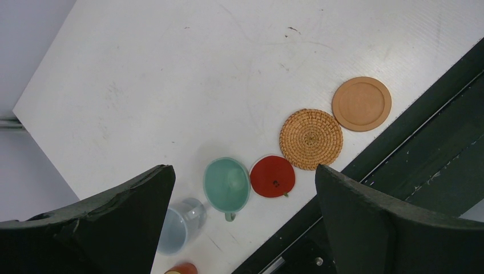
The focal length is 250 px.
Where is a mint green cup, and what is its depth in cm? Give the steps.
Position in the image: (227, 184)
Endpoints: (211, 161), (242, 208)
Apparent span = sqrt((242 - 211)**2 + (208 - 161)**2) = 56 px
Physical span ~ 9.7 cm
Depth = focal length * physical span / apparent span = 250 * 9.7 / 56 = 43.3 cm
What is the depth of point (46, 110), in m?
0.639
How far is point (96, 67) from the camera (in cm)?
58.1
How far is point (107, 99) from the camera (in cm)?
57.4
